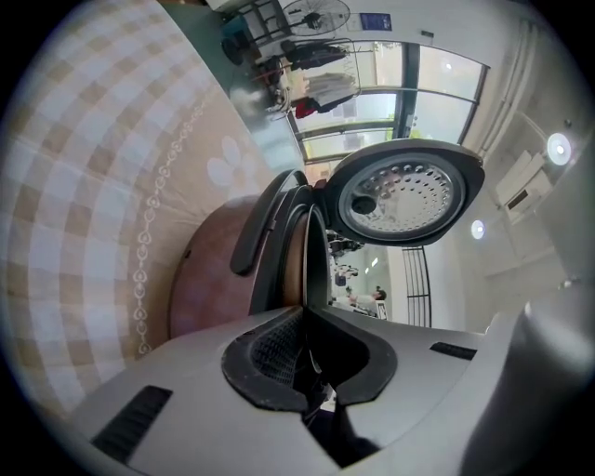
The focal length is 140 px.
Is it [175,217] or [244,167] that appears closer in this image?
[175,217]

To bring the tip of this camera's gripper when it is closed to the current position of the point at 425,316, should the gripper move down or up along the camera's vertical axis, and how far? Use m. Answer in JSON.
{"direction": "down", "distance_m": 2.328}

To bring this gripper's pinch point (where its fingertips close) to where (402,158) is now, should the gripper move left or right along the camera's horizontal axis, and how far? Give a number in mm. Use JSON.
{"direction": "right", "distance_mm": 121}

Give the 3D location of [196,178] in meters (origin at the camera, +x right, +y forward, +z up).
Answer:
(-0.194, 0.212, 0.109)

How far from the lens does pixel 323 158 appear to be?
3431 mm

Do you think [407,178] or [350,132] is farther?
[350,132]

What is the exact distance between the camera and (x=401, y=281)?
146.75 inches

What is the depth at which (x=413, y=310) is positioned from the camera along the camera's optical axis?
130.21 inches

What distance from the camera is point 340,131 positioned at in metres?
2.701

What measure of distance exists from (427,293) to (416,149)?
205.11 inches

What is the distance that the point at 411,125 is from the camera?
215.1 centimetres

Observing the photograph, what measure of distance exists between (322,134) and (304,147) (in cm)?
55.5

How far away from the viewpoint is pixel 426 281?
347.7cm

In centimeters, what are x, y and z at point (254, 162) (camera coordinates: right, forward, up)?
(-14.1, 37.0, 21.9)

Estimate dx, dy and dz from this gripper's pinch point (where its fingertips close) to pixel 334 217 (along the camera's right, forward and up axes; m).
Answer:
(0.054, 0.161, 0.094)

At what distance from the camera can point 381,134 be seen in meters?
2.588

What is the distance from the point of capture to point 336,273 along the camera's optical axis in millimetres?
2548

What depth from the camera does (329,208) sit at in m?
0.252

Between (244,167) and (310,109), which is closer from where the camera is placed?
(244,167)

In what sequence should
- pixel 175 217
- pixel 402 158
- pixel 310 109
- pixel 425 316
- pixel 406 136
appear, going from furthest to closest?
pixel 425 316, pixel 406 136, pixel 310 109, pixel 175 217, pixel 402 158

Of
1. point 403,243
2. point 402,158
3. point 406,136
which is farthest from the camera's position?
point 406,136

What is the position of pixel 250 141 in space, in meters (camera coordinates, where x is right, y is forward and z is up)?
(-0.151, 0.350, 0.278)

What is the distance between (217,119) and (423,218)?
49.4 cm

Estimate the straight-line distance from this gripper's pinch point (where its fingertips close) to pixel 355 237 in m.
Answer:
0.243

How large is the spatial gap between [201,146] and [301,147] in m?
3.631

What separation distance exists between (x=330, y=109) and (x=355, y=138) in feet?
3.793

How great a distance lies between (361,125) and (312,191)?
353.3 centimetres
